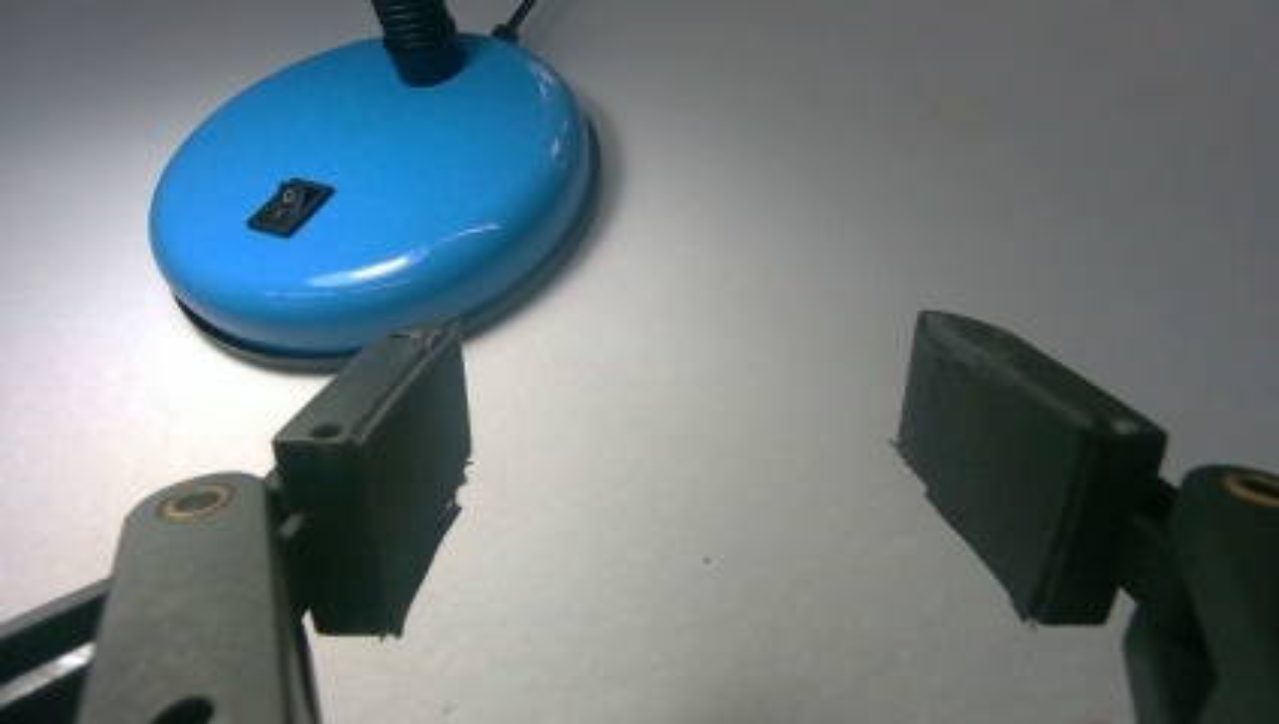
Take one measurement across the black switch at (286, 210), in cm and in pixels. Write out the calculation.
Actual size ≈ 2.0 cm
Edges: (267, 230), (316, 181)
Size in the image = √((316 - 267)² + (230 - 181)²) = 69 px
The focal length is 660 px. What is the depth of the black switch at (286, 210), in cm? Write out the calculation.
Depth = focal length × actual size / size in the image = 660 × 2.0 / 69 = 19.1 cm
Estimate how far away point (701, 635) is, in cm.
13.3
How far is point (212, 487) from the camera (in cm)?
6.8
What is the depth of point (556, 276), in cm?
19.4
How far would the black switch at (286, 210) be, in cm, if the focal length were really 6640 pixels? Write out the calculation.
Depth = focal length × actual size / size in the image = 6640 × 2.0 / 69 = 192.5 cm
